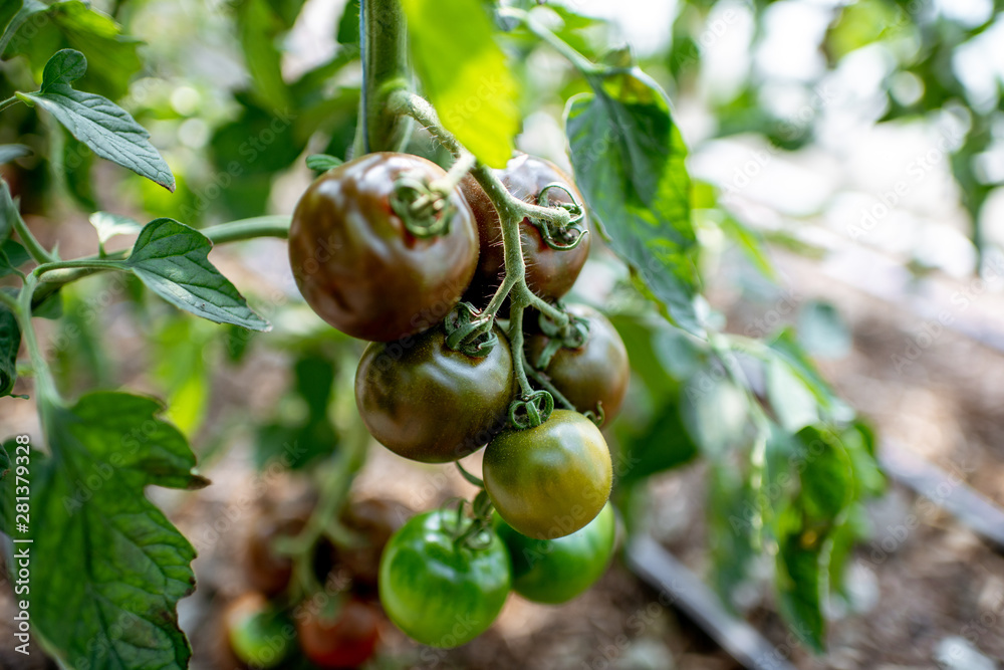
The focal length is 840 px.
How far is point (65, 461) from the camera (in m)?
0.271
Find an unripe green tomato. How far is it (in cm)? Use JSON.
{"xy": [442, 581], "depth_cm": 28.4}
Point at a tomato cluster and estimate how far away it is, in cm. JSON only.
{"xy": [470, 378], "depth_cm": 22.9}
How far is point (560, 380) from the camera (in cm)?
25.4
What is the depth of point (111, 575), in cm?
25.9
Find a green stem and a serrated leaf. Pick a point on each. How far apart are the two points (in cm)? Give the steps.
Green stem: pixel (210, 232), depth ≈ 28.3 cm
Serrated leaf: pixel (638, 183), depth ≈ 28.4 cm
Gap in the image plane ≈ 14.5 cm
Depth gap = 28.4 - 28.3 = 0.1 cm
Distance = √(gap in the image plane² + depth gap²) = √(14.5² + 0.1²) = 14.5 cm
